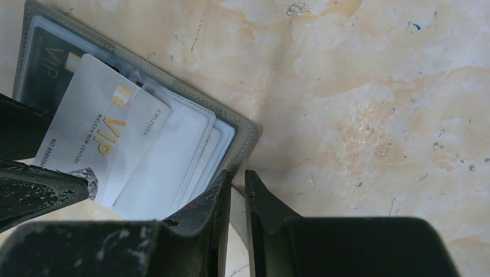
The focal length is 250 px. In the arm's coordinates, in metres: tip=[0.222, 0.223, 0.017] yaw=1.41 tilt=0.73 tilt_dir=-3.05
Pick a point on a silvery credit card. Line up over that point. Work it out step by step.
Silvery credit card: at (109, 119)
Where the gripper would land: (239, 172)
Offset right in the picture ≈ -0.073 m
Offset up in the picture ≈ 0.033 m
Picture right, in the arm's axes = (cos(yaw), sin(yaw)) = (cos(1.41), sin(1.41)) = (0.160, 0.987)
Picture up, in the arm's axes = (-sin(yaw), cos(yaw)) = (-0.987, 0.160)
Move = offset right × picture right + offset up × picture up = -0.073 × (0.160, 0.987) + 0.033 × (-0.987, 0.160) = (-0.044, -0.067) m
Target = tip + move = (0.222, 0.223) + (-0.044, -0.067) = (0.178, 0.156) m
Length of the move = √((-0.044)² + (-0.067)²) = 0.080 m
Lined up before moving (within 0.02 m)? 0.080 ≥ 0.02, so no
